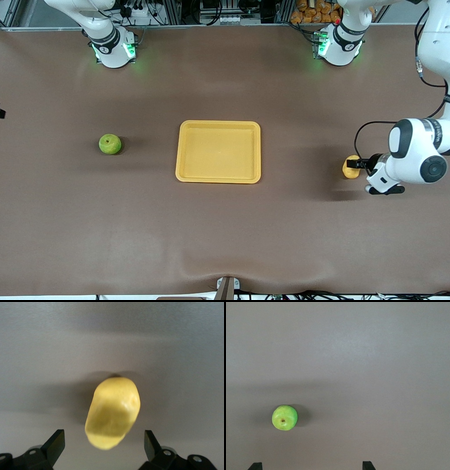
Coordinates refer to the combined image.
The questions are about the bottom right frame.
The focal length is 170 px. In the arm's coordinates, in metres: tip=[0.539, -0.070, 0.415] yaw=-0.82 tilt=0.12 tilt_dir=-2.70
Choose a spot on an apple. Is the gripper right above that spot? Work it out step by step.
Apple: pixel (284, 418)
Spot straight below the gripper: (323, 392)
Gap right in the image ≈ -0.121 m
Gap up in the image ≈ -0.068 m
Image right, in the arm's axes = (cos(yaw), sin(yaw)) = (cos(-0.82), sin(-0.82)) = (0.682, -0.731)
Image up, in the arm's axes = (-sin(yaw), cos(yaw)) = (0.731, 0.682)
Move = gap right × image right + gap up × image up = -0.121 × (0.682, -0.731) + (-0.068) × (0.731, 0.682) = (-0.132, 0.042) m
Goal = tip + move = (0.539, -0.070) + (-0.132, 0.042) = (0.407, -0.028) m
Length of the move = √((-0.132)² + 0.042²) = 0.139 m
Lined up (within 0.02 m)? 0.139 ≥ 0.02, so no
